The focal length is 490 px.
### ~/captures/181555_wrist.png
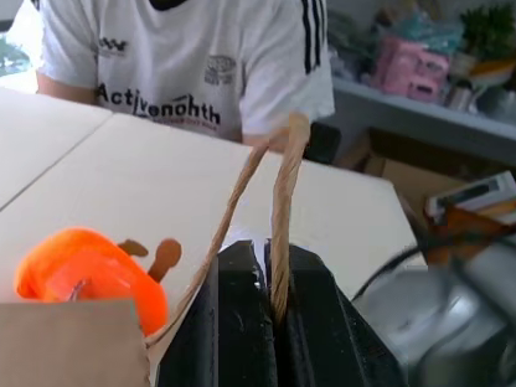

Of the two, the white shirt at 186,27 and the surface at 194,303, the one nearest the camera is the surface at 194,303.
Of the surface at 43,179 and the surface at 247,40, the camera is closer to the surface at 43,179.
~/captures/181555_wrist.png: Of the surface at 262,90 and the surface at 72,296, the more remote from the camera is the surface at 262,90.
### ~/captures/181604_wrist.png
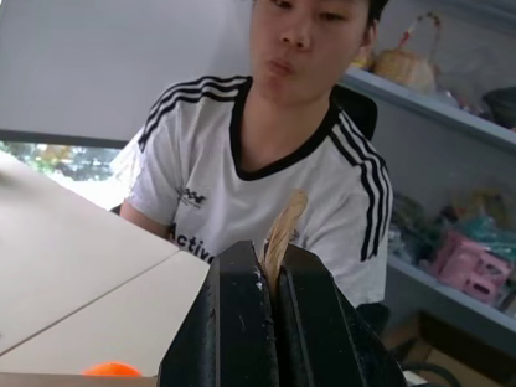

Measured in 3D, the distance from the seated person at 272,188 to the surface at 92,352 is 0.455 m.
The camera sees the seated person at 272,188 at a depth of 0.803 m.
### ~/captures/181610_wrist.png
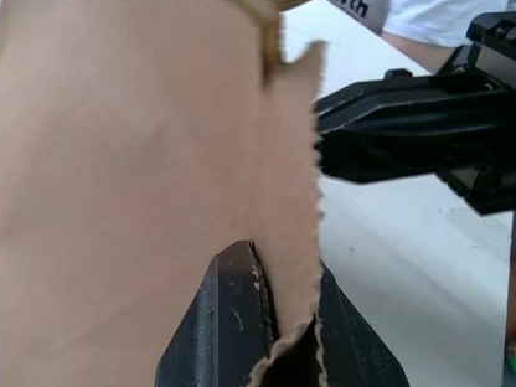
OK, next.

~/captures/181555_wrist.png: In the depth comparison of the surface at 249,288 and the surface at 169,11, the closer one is the surface at 249,288.
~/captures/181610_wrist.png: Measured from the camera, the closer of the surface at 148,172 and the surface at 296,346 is the surface at 296,346.
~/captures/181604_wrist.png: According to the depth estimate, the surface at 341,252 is 0.749 m from the camera.
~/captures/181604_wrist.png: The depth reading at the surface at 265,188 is 0.806 m.
